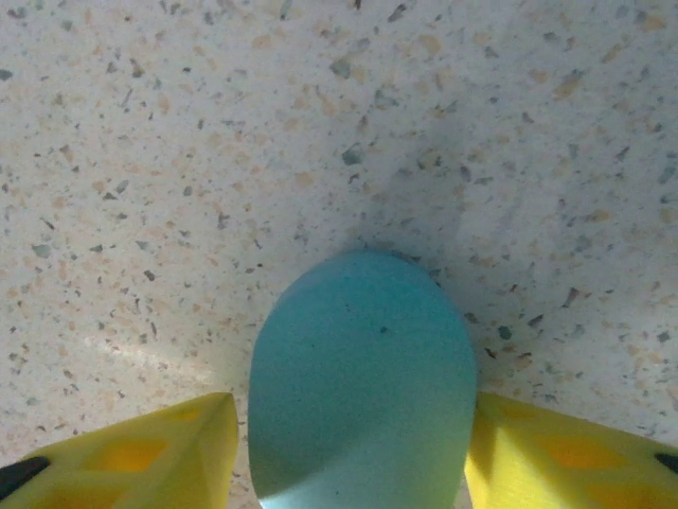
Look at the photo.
> How much distance separates the camera from the point at column 197, row 275 in millimeters? Use a full sentence.
The point at column 197, row 275 has a depth from the camera of 96 mm.
> What's the depth to the point at column 219, row 306 in millimeters? Use a full sentence.
The camera is separated from the point at column 219, row 306 by 97 mm.
> How far is the point at column 343, row 273 from me, looking through this camera in millimeters? Use a full sentence.
The camera sees the point at column 343, row 273 at a depth of 78 mm.
> Find the distance between the point at column 343, row 273 and the point at column 555, row 239. Use millimeters. Use a full sentence.
A string stretched from the point at column 343, row 273 to the point at column 555, row 239 would measure 45 mm.
